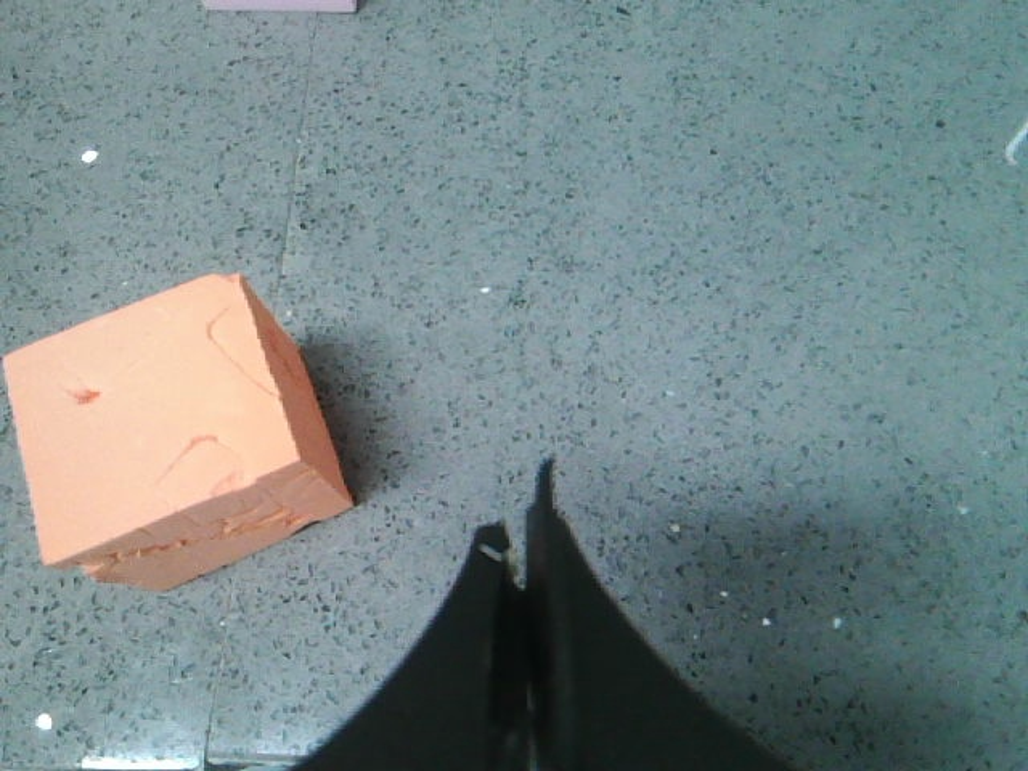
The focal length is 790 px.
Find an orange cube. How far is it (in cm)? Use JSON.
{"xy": [177, 445], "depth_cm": 19.7}
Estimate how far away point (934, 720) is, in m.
0.220
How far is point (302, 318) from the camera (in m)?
0.275
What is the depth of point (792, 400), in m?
0.256
